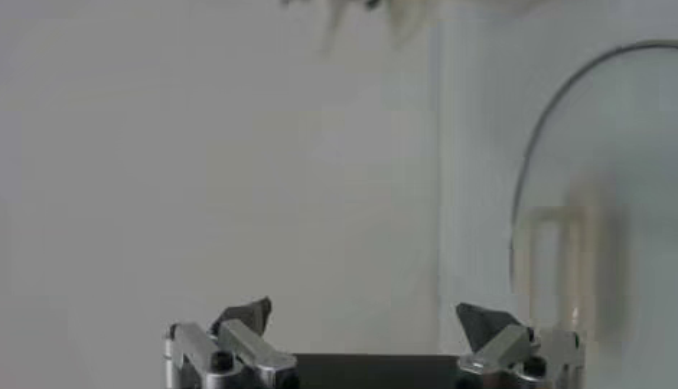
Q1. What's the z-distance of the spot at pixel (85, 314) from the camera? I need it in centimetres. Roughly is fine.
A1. 68 cm

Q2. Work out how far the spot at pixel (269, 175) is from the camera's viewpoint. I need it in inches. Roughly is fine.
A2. 27 in

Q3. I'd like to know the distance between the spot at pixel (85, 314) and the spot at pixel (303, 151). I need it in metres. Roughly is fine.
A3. 0.39 m

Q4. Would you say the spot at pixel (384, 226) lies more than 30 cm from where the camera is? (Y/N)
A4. Y

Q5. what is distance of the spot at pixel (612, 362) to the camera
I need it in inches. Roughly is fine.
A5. 13 in

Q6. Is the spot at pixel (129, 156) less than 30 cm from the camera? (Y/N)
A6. N

